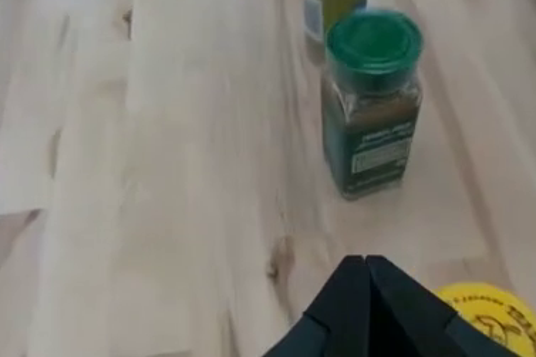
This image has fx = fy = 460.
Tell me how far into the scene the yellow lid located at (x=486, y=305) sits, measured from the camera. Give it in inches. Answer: 5.9 inches
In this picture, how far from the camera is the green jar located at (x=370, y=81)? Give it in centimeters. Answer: 20.9 centimeters
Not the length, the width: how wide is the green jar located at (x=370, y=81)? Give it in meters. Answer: 0.051 meters
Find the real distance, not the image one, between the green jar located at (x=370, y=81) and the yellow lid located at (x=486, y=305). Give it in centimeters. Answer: 11.1 centimeters
